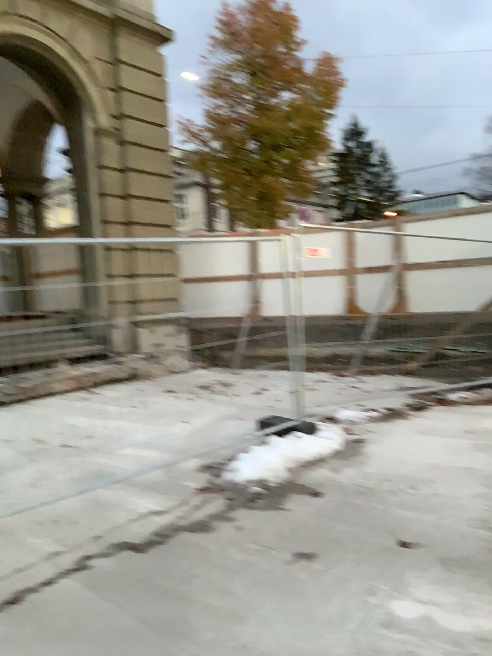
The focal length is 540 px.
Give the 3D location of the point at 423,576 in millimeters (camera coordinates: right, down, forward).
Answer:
(884, 1270, 2705)

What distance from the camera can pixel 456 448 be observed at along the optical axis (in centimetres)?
453

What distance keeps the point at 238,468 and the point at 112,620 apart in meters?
1.86

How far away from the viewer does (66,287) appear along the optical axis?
12.9 ft

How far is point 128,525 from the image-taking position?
355cm

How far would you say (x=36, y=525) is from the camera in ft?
12.2

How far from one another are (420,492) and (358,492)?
16.3 inches

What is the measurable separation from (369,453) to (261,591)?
2.13 meters

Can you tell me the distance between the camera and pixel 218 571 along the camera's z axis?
2.92 metres

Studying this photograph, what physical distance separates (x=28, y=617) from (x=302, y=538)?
1.51 m

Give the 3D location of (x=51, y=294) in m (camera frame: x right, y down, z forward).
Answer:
(-1.37, -0.18, 3.84)

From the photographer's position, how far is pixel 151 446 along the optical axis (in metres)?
4.71

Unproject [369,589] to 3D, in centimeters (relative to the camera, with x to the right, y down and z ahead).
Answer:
(60, 130, 263)

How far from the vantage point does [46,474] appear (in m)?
4.54

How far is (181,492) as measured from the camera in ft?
13.4

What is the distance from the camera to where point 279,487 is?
4.03m
